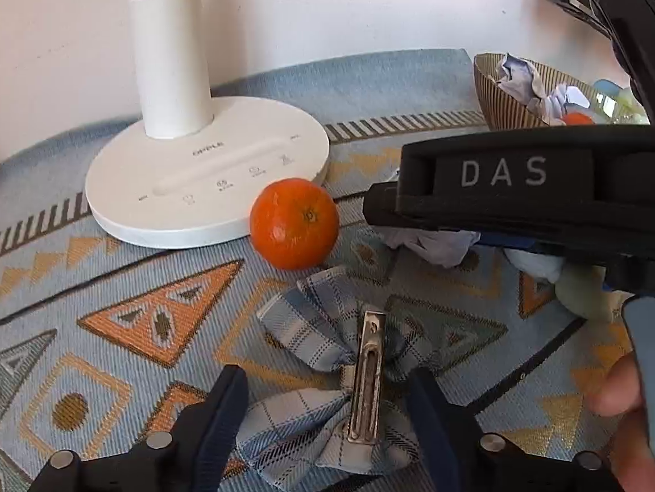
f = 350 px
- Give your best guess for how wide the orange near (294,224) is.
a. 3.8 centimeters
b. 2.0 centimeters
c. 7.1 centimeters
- a.
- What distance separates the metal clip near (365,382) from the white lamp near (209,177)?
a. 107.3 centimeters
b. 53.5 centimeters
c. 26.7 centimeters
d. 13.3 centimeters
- d.
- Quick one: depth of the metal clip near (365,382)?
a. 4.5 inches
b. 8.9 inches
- a.
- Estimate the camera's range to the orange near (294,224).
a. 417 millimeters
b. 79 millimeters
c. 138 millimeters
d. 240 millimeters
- c.
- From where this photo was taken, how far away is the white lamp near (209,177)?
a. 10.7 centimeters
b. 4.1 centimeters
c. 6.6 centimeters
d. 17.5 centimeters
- d.
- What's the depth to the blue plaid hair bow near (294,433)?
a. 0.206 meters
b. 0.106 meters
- b.
